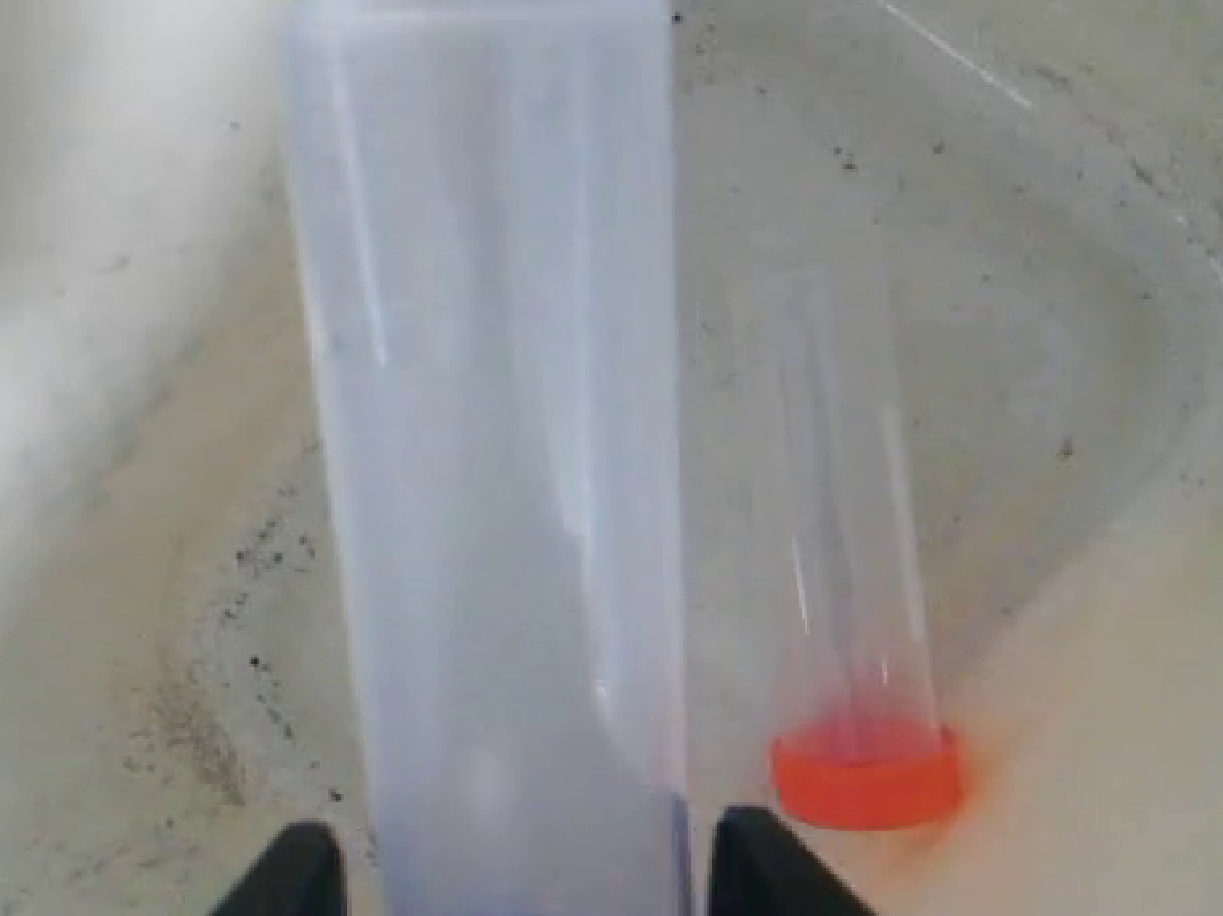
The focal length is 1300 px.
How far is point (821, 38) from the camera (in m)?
0.25
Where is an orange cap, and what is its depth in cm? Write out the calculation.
Pixel: (872, 774)
Edge pixels: (774, 773), (967, 773)
Span in the image = 967 - 774 = 193 px
Real span ≈ 3.8 cm
Depth = focal length × real span / span in the image = 1300 × 3.8 / 193 = 25.6 cm
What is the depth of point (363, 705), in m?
0.29
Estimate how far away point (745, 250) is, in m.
0.26
